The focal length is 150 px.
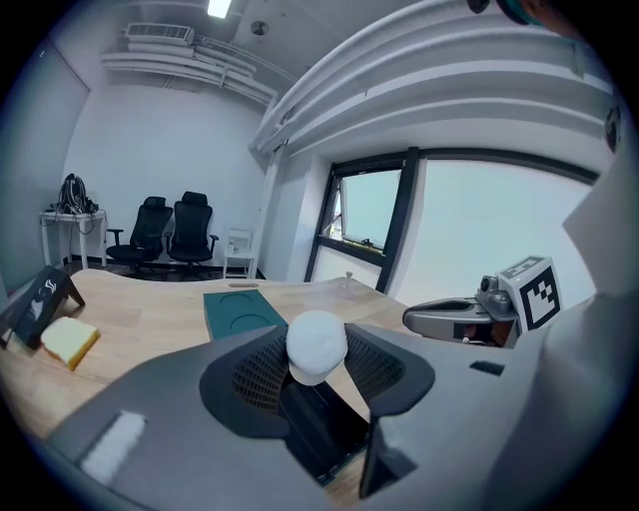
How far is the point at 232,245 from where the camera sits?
1.835 m

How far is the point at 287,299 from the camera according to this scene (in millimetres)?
541

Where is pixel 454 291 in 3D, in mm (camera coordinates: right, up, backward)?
(887, -253, -772)

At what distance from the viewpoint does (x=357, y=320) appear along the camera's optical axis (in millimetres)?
494

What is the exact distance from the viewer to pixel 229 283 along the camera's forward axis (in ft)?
1.764

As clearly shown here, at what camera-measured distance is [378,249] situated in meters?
1.461

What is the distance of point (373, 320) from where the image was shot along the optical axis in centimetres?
51.5

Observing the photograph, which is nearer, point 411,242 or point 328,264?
point 411,242

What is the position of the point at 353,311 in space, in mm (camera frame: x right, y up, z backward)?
(137, -229, -557)

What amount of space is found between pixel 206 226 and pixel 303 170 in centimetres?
149.6

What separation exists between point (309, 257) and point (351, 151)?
4.067 ft

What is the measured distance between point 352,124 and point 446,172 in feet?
2.843

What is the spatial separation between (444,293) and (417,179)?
86.1 centimetres

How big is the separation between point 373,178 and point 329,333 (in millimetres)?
1598

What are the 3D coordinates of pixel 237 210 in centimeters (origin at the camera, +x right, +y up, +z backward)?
(-125.8, 66.8, -211.2)

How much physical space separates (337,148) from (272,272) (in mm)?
1735

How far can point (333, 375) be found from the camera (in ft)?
0.862

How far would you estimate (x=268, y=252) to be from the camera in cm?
226.2

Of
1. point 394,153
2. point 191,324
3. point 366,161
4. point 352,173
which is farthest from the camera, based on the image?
point 352,173

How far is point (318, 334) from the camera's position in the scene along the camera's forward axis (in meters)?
0.087

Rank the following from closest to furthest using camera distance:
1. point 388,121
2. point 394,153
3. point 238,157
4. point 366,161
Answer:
point 388,121 < point 394,153 < point 366,161 < point 238,157

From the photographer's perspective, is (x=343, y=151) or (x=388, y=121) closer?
(x=388, y=121)

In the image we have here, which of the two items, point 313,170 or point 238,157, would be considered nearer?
point 313,170
